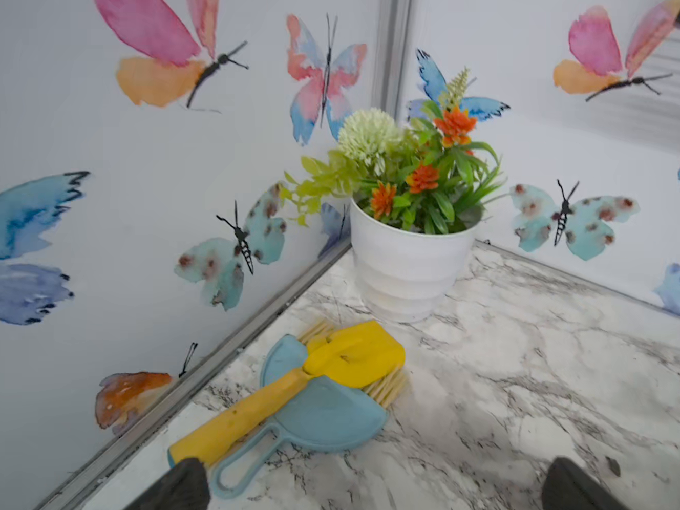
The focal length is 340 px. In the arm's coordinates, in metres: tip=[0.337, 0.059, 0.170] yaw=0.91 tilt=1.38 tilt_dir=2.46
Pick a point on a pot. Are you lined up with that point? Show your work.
Pot: at (405, 271)
Going straight down, the gripper lands: below the image
Error right in the image ≈ 0.042 m
Error up in the image ≈ 0.201 m
Image right, in the arm's axes = (cos(yaw), sin(yaw)) = (cos(0.91), sin(0.91)) = (0.614, 0.790)
Image up, in the arm's axes = (-sin(yaw), cos(yaw)) = (-0.790, 0.614)
Move = error right × image right + error up × image up = 0.042 × (0.614, 0.790) + 0.201 × (-0.790, 0.614) = (-0.133, 0.157) m
New position = tip + move = (0.337, 0.059) + (-0.133, 0.157) = (0.204, 0.216) m
Length of the move = √((-0.133)² + 0.157²) = 0.206 m
Lined up (within 0.02 m)? 0.206 ≥ 0.02, so no
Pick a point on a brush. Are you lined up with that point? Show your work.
Brush: at (343, 359)
Going straight down, the gripper lands: below the image
Error right in the image ≈ -0.006 m
Error up in the image ≈ 0.149 m
Image right, in the arm's axes = (cos(yaw), sin(yaw)) = (cos(0.91), sin(0.91)) = (0.614, 0.790)
Image up, in the arm's axes = (-sin(yaw), cos(yaw)) = (-0.790, 0.614)
Move = error right × image right + error up × image up = -0.006 × (0.614, 0.790) + 0.149 × (-0.790, 0.614) = (-0.121, 0.087) m
New position = tip + move = (0.337, 0.059) + (-0.121, 0.087) = (0.216, 0.146) m
Length of the move = √((-0.121)² + 0.087²) = 0.149 m
Lined up (within 0.02 m)? 0.149 ≥ 0.02, so no
